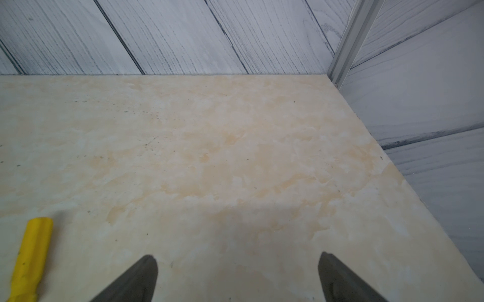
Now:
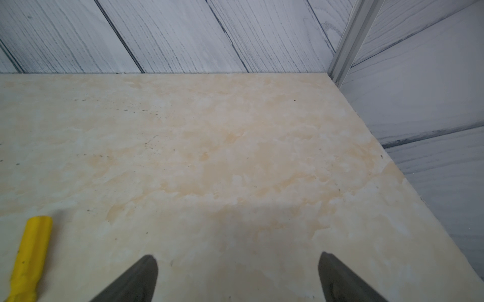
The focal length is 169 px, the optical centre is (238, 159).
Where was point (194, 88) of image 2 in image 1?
[194, 90]
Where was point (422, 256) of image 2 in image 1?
[422, 257]
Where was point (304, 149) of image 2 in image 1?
[304, 150]
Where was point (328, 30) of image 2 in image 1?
[328, 32]
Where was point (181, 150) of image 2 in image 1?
[181, 151]
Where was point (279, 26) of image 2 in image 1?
[278, 28]
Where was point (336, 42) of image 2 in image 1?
[335, 44]
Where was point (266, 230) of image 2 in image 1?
[266, 232]
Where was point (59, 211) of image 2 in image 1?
[60, 213]
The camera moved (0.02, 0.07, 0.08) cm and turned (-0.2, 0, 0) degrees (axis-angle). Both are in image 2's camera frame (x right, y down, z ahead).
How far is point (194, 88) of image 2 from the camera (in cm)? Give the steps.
Match in image 1: (194, 90)
Lens distortion: small
Corrected for the turn = (194, 90) rotated by (0.2, 0, 0) degrees = (194, 89)
Parallax in y = 89 − 88 = 1 px, too small to triangulate
Depth by eye ≈ 31.7 cm
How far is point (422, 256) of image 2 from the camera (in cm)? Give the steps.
Match in image 1: (422, 257)
Lens distortion: small, but non-square pixels can throw off triangulation
Depth by eye ≈ 16.9 cm
